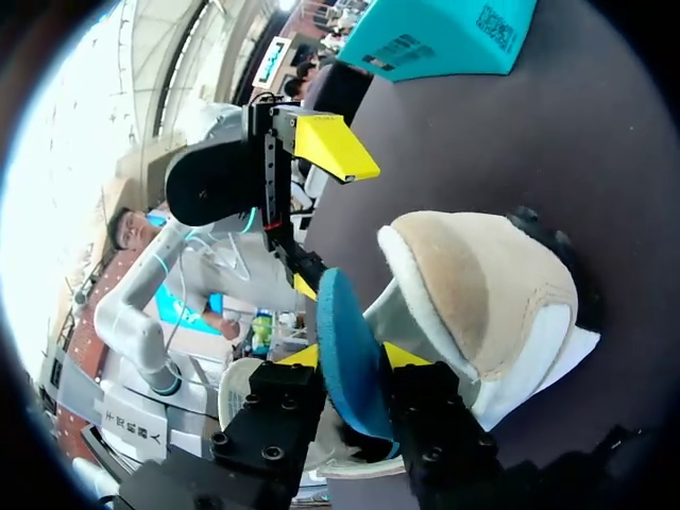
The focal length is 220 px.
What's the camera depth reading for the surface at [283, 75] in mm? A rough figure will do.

About 4568 millimeters.

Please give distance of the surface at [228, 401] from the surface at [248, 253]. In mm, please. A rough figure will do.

About 820 millimeters.

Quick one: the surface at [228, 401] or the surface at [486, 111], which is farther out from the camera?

The surface at [486, 111].

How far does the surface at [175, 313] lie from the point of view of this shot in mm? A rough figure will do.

About 1439 millimeters.

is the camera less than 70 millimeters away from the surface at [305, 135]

No.

